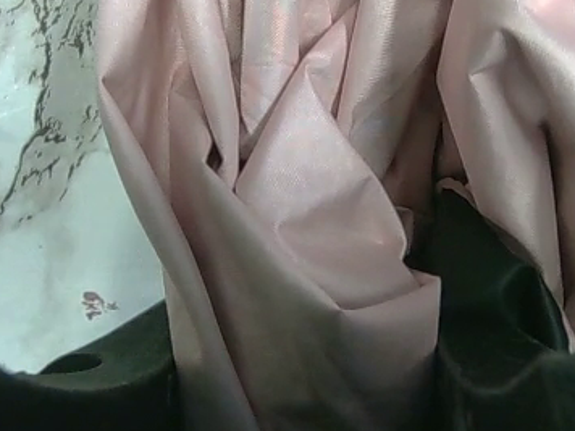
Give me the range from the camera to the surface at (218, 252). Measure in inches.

about 3.4 in

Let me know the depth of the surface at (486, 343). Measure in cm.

about 8.1 cm

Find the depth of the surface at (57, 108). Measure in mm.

about 137 mm

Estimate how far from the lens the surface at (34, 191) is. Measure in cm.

about 14.3 cm

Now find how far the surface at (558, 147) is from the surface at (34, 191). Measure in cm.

about 10.8 cm

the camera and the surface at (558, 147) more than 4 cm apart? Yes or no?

yes

